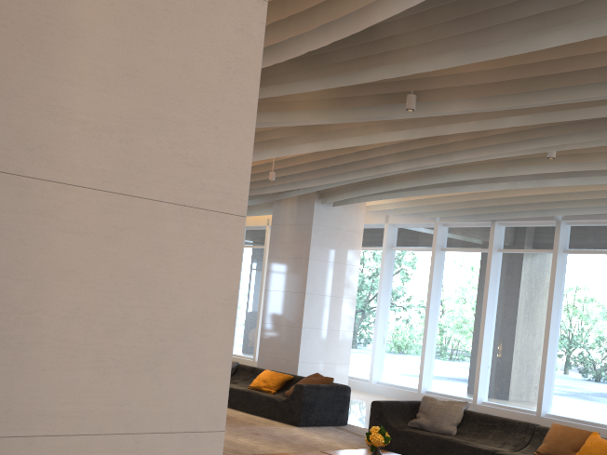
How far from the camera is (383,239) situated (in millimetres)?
17309

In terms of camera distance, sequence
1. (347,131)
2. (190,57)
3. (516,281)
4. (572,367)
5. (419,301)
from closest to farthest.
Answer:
(190,57), (347,131), (572,367), (516,281), (419,301)

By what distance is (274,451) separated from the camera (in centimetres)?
887

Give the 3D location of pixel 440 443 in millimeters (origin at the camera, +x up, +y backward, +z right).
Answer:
(-2382, -8882, 1517)

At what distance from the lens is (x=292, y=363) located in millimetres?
14827

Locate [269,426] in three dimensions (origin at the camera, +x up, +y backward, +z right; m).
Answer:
(-2.61, -10.68, -0.45)

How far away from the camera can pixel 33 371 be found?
2023 millimetres

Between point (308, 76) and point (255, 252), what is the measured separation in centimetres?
1372

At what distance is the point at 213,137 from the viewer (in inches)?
92.7

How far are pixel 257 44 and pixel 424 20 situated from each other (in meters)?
3.98

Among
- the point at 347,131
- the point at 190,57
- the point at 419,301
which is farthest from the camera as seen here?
the point at 419,301

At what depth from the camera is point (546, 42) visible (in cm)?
557

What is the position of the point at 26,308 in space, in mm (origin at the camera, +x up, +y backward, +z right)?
(-197, -2017, -666)

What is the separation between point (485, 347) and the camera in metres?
14.6

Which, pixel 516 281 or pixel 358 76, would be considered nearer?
pixel 358 76

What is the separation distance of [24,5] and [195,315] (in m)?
0.88

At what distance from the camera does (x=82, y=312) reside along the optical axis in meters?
2.10

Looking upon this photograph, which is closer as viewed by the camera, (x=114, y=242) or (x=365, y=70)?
(x=114, y=242)

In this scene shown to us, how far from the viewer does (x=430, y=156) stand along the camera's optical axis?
33.2 feet

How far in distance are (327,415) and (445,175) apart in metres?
3.65

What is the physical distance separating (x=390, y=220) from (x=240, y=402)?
20.6ft

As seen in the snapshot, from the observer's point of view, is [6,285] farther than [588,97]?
No

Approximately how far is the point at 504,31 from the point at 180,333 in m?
4.20
